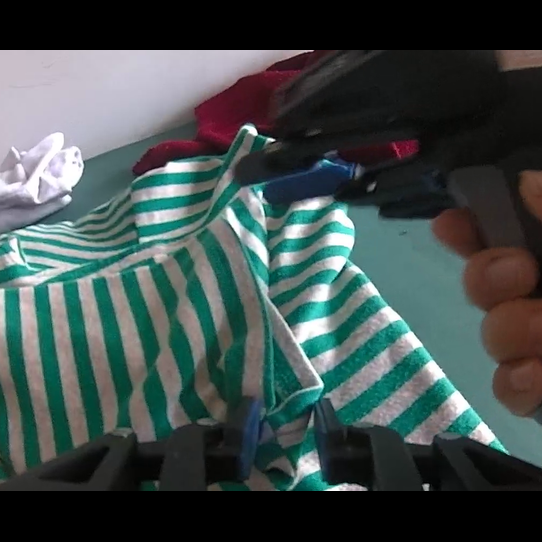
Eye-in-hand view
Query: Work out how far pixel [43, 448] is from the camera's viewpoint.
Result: Pixel [43, 448] sits about 16.3 centimetres away.
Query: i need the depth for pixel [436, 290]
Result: About 21.8 centimetres from the camera.
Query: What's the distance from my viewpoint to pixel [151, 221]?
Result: Maybe 27.9 centimetres.
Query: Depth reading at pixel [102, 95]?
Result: Its depth is about 47.2 centimetres.
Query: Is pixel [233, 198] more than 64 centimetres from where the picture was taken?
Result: no
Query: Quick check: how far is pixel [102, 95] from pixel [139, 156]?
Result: Looks like 11.9 centimetres.
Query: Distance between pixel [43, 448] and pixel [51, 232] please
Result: About 18.1 centimetres apart.
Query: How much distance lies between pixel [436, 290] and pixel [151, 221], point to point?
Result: About 19.8 centimetres, straight-line.
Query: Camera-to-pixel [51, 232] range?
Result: Estimated at 28.4 centimetres.
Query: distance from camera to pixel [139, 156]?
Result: I'd estimate 46.4 centimetres.
